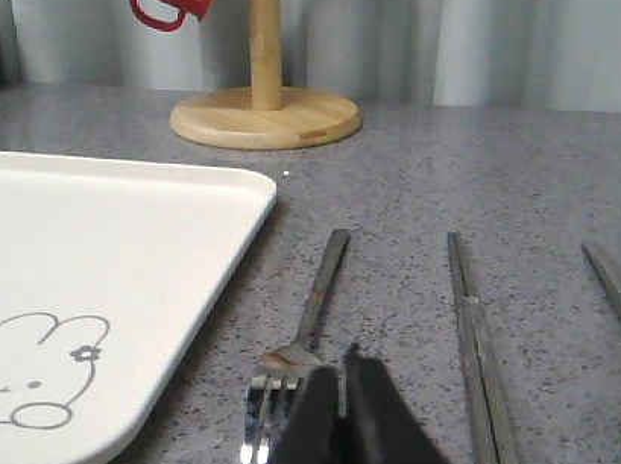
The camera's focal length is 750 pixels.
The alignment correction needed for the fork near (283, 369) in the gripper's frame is 2 centimeters left and 7 centimeters down.
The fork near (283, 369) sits 15 centimeters from the gripper's fingertips.
